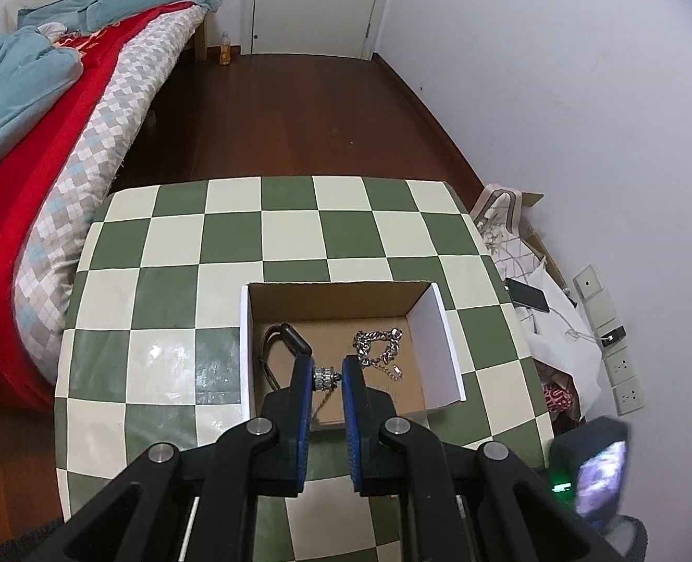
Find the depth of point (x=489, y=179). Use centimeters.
116.0
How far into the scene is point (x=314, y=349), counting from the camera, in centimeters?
31.9
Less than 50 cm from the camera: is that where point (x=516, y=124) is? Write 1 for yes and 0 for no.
0
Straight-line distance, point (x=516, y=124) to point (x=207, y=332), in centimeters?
118.4
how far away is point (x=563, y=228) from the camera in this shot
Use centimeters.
83.7
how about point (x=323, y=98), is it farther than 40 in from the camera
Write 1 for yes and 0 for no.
1
